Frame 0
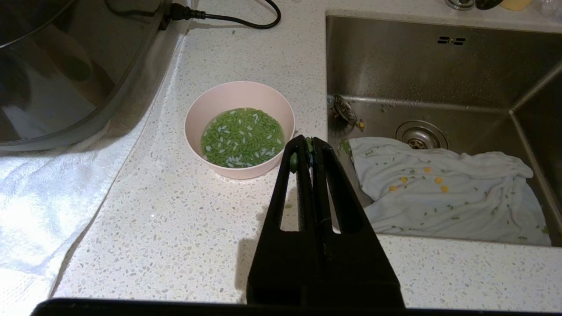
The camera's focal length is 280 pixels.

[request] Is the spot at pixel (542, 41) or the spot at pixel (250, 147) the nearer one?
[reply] spot at pixel (250, 147)
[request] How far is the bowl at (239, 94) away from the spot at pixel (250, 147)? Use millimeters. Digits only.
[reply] 70
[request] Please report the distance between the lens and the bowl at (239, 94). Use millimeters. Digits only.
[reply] 345
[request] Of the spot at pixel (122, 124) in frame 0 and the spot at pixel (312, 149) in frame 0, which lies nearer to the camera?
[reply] spot at pixel (312, 149) in frame 0
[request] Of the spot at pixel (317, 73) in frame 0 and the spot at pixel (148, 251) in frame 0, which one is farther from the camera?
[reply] spot at pixel (317, 73) in frame 0
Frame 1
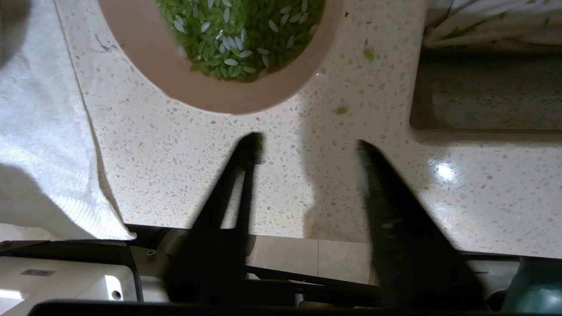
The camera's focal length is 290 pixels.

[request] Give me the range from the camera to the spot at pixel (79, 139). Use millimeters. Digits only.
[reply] 263
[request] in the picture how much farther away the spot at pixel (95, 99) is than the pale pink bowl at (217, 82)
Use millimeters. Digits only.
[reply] 57
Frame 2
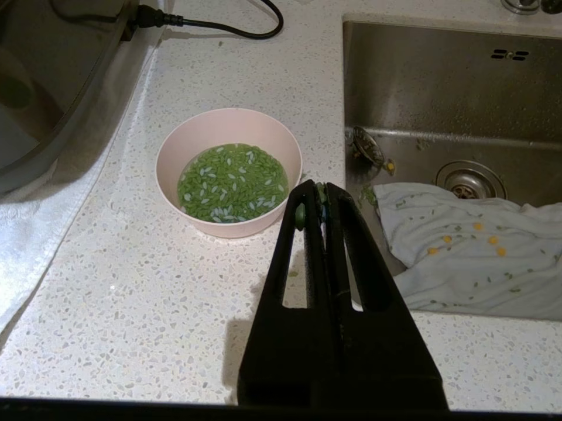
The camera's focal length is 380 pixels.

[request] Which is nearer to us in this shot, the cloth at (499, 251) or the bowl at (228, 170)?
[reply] bowl
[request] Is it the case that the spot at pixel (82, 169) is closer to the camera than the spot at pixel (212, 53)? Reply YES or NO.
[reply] YES.
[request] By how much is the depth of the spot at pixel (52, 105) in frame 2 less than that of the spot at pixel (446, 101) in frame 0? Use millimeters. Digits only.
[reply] 378
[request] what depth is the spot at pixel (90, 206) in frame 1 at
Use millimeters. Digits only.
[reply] 302
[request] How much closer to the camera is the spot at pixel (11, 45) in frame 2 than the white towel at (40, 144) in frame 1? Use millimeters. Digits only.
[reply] 45
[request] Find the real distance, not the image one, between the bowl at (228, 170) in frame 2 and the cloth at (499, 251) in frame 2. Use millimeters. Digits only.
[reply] 428
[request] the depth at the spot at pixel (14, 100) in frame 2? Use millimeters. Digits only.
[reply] 236
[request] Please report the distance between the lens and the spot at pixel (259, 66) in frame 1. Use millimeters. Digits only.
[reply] 184
